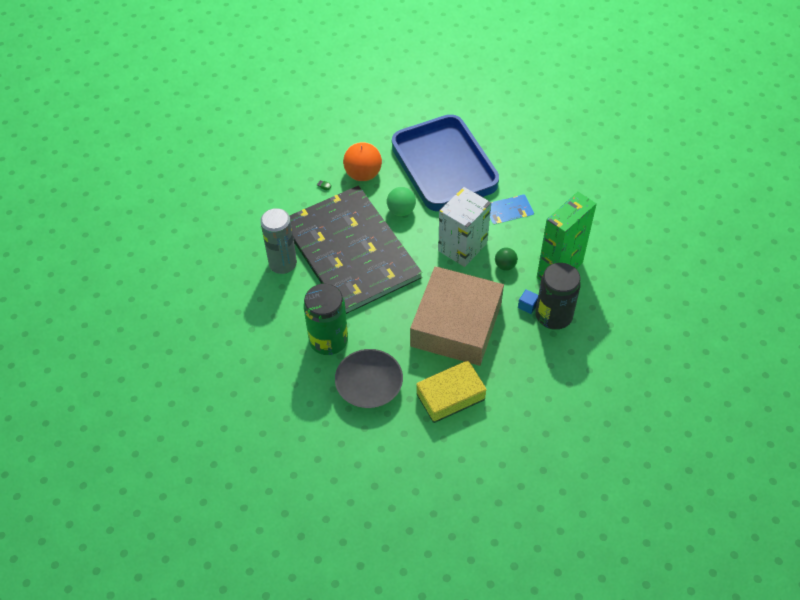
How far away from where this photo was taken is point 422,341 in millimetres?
1737

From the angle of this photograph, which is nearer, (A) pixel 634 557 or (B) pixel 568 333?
(A) pixel 634 557

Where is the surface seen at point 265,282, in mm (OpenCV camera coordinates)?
(-250, -33, 1849)

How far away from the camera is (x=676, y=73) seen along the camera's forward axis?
7.081ft

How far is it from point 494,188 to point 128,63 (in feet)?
2.869

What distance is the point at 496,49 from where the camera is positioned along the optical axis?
2209 mm

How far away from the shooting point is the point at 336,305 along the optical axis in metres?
1.660

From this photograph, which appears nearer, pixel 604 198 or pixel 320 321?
pixel 320 321

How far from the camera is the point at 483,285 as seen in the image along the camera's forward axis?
176.7cm

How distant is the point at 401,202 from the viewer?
1.893 m

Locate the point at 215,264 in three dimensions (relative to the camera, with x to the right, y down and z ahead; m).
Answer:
(-0.348, -0.067, 1.874)

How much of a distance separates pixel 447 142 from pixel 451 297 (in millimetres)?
432

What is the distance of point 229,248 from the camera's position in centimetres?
189.5

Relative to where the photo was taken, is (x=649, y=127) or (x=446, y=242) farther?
(x=649, y=127)

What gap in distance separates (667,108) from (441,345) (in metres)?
0.783

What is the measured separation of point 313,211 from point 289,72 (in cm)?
41.7

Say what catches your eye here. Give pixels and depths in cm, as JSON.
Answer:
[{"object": "card", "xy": [510, 209], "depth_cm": 194.2}, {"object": "tray", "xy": [444, 160], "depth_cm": 201.5}]

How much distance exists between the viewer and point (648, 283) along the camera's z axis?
1838 millimetres
